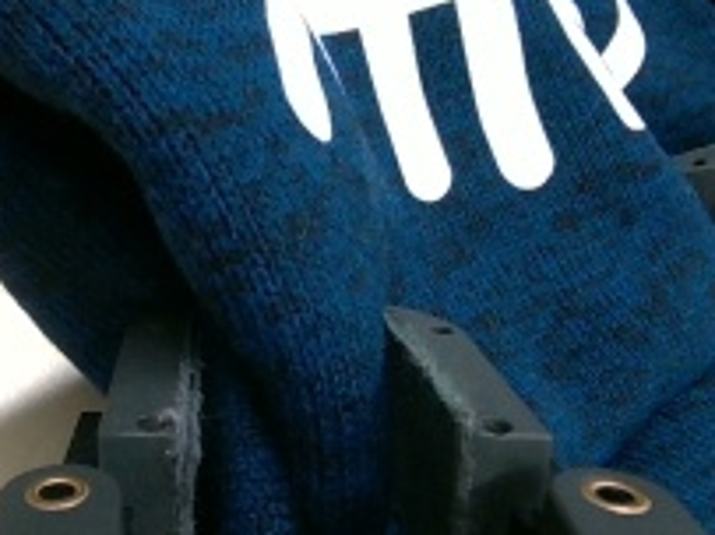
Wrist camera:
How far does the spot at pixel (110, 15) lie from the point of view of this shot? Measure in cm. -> 7.9
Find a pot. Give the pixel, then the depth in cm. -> Not in view
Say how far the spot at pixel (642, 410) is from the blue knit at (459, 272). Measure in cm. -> 5.3
